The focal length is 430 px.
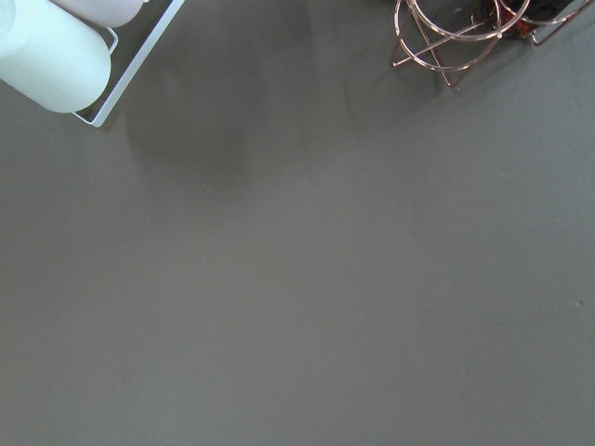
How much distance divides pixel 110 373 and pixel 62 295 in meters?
0.09

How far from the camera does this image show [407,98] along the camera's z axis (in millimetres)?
415

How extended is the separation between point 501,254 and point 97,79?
0.38 meters

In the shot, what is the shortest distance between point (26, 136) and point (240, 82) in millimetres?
225

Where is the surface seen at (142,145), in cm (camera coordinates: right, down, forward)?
(-15.4, -8.0, 43.0)

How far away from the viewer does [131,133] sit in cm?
43.1

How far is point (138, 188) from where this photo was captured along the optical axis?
1.410ft

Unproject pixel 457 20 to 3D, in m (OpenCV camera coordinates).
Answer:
(0.153, -0.196, 0.412)

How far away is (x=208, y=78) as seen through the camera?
427mm

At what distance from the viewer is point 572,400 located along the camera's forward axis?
0.40 metres

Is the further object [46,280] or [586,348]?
[46,280]

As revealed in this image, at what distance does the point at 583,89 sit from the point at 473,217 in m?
0.16

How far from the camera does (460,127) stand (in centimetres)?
41.1

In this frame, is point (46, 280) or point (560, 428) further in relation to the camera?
point (46, 280)

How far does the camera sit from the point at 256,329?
1.374 feet

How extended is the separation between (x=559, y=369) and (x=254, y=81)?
1.302 feet

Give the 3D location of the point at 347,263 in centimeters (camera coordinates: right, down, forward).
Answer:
(4.7, 3.6, 41.5)

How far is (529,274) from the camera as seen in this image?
0.40m

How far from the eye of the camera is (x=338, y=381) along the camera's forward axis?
41.2 centimetres

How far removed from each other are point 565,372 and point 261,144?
0.36m
